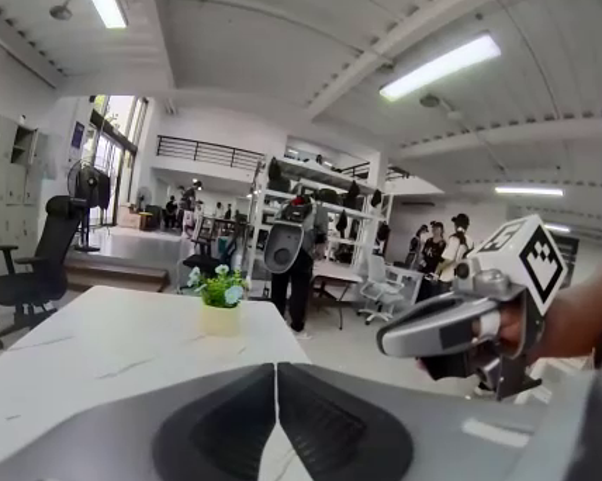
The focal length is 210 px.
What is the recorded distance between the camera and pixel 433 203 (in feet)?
19.208

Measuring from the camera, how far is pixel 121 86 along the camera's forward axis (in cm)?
191.9

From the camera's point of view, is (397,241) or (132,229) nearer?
(132,229)

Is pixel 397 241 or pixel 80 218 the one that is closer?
pixel 80 218

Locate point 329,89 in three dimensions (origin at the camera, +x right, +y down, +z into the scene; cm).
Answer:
(39.7, -184.1, 234.3)

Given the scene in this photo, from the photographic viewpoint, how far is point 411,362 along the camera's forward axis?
1884mm

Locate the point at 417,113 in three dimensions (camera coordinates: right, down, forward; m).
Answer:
(1.589, -1.714, 2.543)

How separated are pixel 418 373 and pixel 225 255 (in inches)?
97.29

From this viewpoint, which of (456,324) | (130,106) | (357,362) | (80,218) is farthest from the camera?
(130,106)

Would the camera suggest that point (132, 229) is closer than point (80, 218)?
No

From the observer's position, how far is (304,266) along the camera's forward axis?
191.0 centimetres

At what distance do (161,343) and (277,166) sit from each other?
7.543 ft

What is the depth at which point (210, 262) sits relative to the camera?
2.377 m

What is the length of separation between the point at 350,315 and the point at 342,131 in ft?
9.236

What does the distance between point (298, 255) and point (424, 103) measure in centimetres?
191.0

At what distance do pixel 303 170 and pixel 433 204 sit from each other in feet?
16.289

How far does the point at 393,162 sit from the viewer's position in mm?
3881

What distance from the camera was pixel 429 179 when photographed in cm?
427.7

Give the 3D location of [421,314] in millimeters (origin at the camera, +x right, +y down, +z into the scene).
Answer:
(124, 72, 198)

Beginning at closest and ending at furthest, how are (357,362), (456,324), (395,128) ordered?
(456,324), (357,362), (395,128)

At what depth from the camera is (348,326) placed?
98.02 inches

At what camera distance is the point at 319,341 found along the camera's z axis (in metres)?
2.004

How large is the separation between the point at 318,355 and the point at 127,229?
5.903 meters
